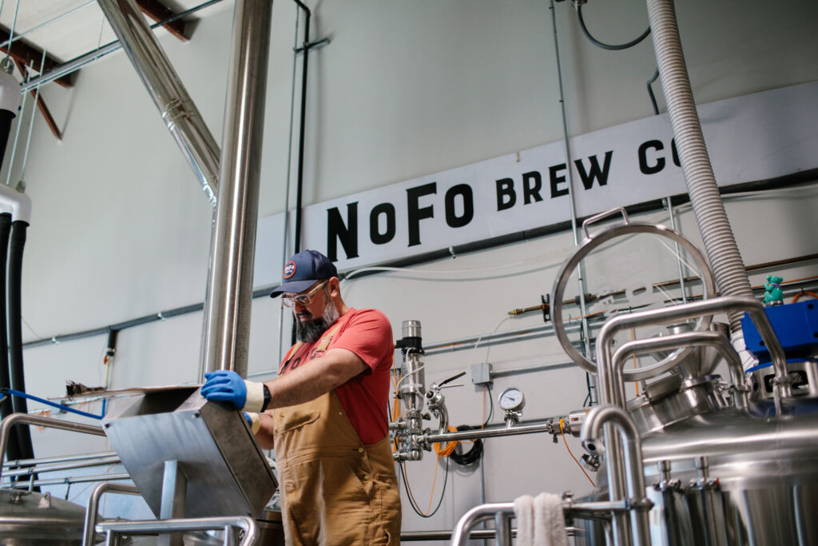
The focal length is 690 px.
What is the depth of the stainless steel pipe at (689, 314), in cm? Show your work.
Opposite edges: (595, 355), (782, 349)
Actual span ≈ 35.8 cm
Span in pixels = √((782 - 595)² + (355 - 349)²) = 187 px
Depth = focal length × actual span / span in pixels = 690 × 35.8 / 187 = 132.1 cm
